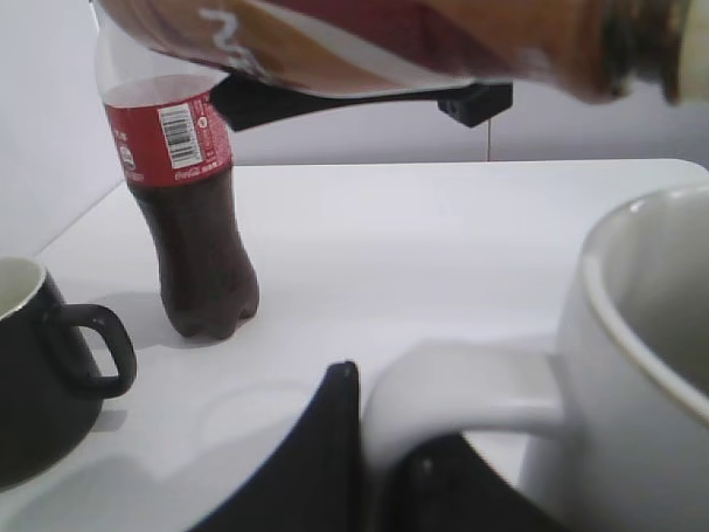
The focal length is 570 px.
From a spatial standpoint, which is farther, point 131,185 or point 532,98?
point 532,98

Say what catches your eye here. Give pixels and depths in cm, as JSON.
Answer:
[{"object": "red label", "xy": [197, 143], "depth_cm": 30.9}, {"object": "black mug", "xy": [33, 377], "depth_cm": 27.8}]

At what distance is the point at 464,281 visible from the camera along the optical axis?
409 mm

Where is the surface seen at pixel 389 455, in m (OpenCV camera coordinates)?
(0.005, 0.028, 0.087)

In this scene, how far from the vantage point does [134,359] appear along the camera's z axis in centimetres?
30.1

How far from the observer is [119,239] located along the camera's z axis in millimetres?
505

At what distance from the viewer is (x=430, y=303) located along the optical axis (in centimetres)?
38.9

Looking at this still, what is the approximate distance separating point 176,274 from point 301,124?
321 mm

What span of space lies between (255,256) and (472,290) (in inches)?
6.91

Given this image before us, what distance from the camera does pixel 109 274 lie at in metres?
0.455

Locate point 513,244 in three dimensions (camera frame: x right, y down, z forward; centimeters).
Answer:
(12.3, -1.6, 44.5)

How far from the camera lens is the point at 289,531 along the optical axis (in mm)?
64

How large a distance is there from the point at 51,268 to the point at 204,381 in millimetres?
213

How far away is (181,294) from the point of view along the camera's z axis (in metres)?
0.358

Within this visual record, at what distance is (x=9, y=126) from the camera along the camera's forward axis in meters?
0.466

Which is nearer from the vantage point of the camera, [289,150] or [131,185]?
[131,185]

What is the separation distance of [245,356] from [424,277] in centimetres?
14.0

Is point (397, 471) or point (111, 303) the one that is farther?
point (111, 303)
